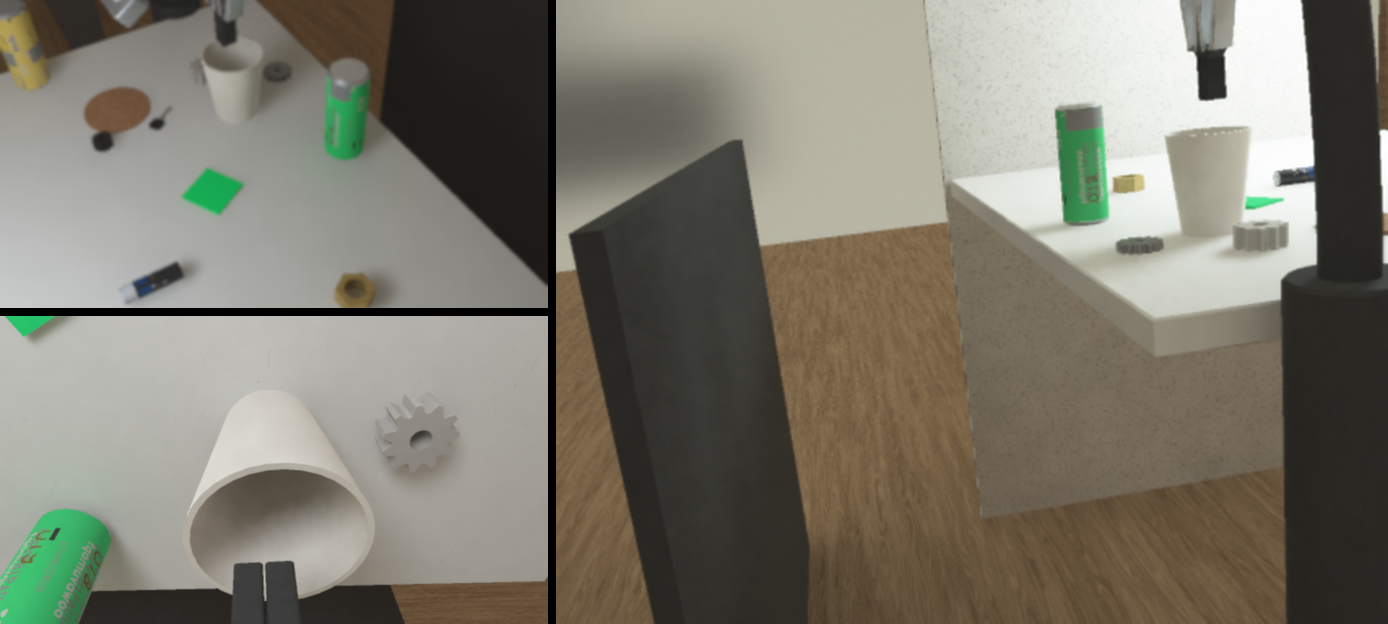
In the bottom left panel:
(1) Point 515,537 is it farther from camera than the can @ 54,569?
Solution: Yes.
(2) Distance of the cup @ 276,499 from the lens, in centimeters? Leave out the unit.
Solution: 24.1
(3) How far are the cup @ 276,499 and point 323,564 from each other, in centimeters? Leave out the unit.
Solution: 5.9
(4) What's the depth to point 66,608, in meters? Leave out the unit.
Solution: 0.224
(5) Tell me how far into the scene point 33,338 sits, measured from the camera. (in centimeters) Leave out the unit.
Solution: 20.9
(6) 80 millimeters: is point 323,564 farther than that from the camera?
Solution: Yes.
